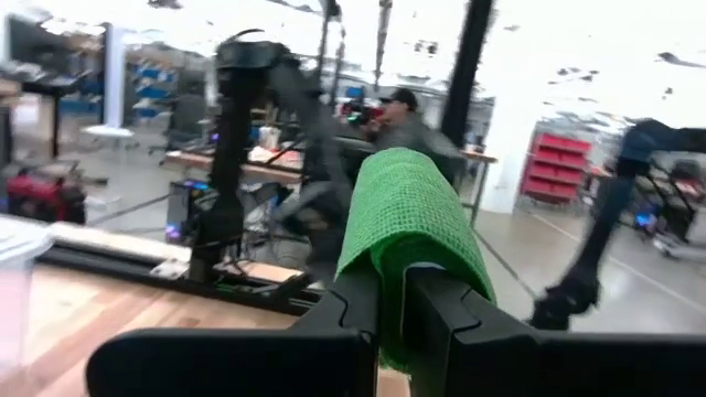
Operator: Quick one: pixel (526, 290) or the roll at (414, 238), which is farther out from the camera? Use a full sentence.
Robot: When the roll at (414, 238) and pixel (526, 290) are compared by camera distance, the farther is pixel (526, 290).
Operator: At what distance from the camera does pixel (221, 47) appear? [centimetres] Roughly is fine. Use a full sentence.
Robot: The camera sees pixel (221, 47) at a depth of 52 cm.
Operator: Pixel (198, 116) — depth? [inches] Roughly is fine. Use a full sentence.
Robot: The depth of pixel (198, 116) is 178 in.
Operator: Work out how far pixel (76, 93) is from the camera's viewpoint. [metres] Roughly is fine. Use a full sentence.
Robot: From where the picture was taken, pixel (76, 93) is about 3.58 m away.
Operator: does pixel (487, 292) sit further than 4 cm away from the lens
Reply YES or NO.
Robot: YES
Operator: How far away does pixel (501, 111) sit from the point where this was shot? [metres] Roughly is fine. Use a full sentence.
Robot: Pixel (501, 111) lies at roughly 4.48 m from the camera.
